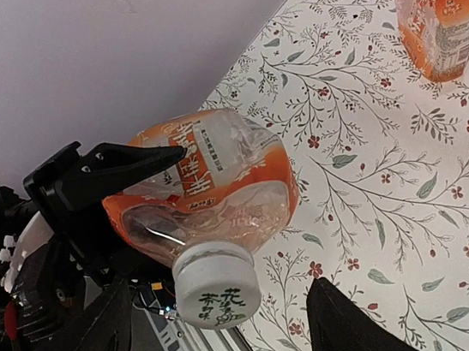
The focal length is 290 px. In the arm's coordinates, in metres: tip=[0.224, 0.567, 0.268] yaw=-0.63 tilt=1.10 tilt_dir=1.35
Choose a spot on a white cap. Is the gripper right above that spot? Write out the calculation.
White cap: at (218, 294)
Where the gripper would land: (218, 295)
Error right in the picture ≈ 0.007 m
Error up in the picture ≈ 0.000 m
Picture right, in the arm's axes = (cos(yaw), sin(yaw)) = (cos(-0.63), sin(-0.63)) = (0.808, -0.589)
Picture up, in the arm's axes = (-sin(yaw), cos(yaw)) = (0.589, 0.808)
Move = error right * picture right + error up * picture up = 0.007 * (0.808, -0.589) + 0.000 * (0.589, 0.808) = (0.006, -0.004) m
Target = tip + move = (0.224, 0.567) + (0.006, -0.004) = (0.230, 0.563) m
Length of the move = sqrt(0.006^2 + (-0.004)^2) = 0.007 m
Lined up (within 0.02 m)? 0.007 < 0.02, so yes
